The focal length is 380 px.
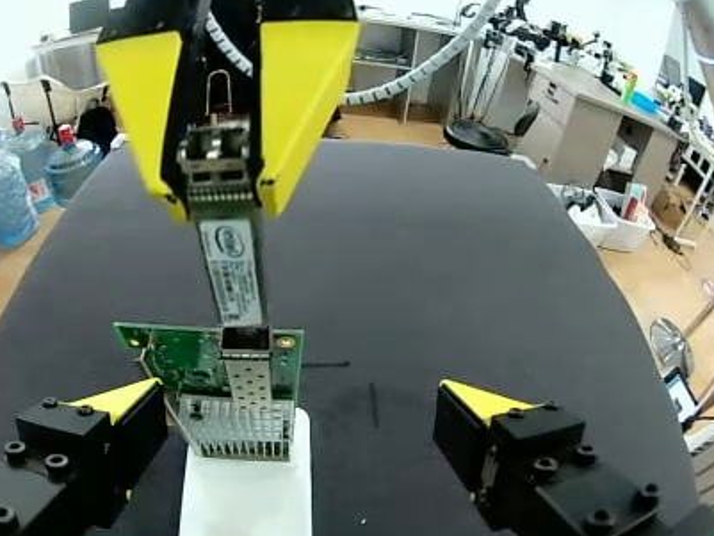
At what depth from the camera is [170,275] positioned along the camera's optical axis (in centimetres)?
31.5

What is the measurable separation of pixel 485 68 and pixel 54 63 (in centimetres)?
310.8

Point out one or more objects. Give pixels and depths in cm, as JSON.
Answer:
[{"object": "network port", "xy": [246, 344], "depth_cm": 11.2}, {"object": "optical module", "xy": [232, 259], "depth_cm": 8.0}, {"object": "upright green card", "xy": [228, 390], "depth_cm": 13.9}]

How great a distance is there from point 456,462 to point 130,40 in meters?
0.133

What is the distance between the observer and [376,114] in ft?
8.602

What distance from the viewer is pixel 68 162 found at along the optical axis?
3.575 ft

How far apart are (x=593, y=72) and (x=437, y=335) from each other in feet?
9.791

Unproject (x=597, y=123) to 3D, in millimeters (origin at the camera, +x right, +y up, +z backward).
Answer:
(1254, 691, -1518)

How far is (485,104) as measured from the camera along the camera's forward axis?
214.8cm

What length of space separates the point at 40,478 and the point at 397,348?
27.6cm

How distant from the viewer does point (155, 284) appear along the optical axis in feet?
1.001

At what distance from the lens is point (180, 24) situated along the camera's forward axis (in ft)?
0.198

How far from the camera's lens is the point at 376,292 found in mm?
341

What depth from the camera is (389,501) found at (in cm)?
21.2

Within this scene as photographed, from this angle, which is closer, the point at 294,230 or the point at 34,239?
the point at 294,230

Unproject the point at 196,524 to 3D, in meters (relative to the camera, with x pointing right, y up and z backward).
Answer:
(-0.088, -0.157, -0.171)

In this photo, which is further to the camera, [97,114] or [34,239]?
[97,114]

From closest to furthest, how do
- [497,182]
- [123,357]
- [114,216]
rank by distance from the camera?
[123,357], [114,216], [497,182]
